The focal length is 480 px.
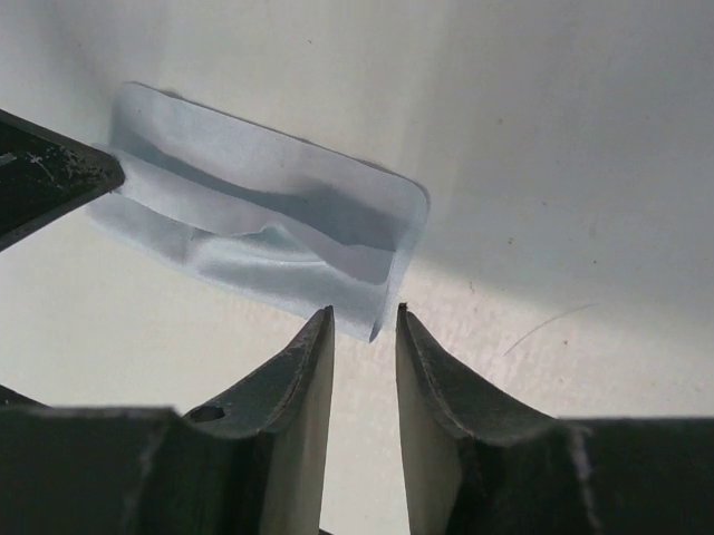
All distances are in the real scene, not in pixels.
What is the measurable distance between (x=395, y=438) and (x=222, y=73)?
0.164 metres

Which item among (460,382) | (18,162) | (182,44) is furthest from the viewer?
(182,44)

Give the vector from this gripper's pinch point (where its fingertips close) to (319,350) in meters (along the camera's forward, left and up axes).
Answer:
(-0.039, 0.011, -0.002)

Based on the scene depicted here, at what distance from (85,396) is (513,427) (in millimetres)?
259

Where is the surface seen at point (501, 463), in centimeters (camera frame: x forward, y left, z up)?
(4.3, -1.3, -1.8)

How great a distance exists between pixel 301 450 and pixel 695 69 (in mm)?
152

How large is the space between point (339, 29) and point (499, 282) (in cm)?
10.5

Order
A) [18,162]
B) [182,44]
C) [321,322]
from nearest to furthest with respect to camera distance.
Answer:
1. [321,322]
2. [18,162]
3. [182,44]

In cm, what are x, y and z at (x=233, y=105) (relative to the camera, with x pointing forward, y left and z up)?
(18.6, 4.7, 6.3)

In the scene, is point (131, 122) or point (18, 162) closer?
point (18, 162)

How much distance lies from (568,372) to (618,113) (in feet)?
0.299

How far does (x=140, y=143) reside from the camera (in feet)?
0.670

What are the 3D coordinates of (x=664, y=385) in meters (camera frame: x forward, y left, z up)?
(0.164, -0.108, -0.041)

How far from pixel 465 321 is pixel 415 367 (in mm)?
87

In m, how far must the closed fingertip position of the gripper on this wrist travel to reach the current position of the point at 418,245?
0.044

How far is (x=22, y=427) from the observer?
0.110 ft

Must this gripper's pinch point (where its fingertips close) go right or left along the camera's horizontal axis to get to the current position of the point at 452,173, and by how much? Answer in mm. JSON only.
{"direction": "right", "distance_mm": 31}

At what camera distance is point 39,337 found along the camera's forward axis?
0.844 feet

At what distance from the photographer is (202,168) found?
198mm

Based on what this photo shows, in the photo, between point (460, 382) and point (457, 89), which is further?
point (457, 89)

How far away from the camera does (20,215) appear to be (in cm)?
15.7

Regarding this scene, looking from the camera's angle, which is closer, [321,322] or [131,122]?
[321,322]

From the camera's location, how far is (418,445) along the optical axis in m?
0.088

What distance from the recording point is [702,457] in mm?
31

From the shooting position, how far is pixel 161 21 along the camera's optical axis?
186 millimetres

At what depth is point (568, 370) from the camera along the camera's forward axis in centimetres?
17.4

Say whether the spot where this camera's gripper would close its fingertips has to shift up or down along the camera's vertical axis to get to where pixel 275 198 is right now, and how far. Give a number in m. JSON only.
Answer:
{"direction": "up", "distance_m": 0.044}
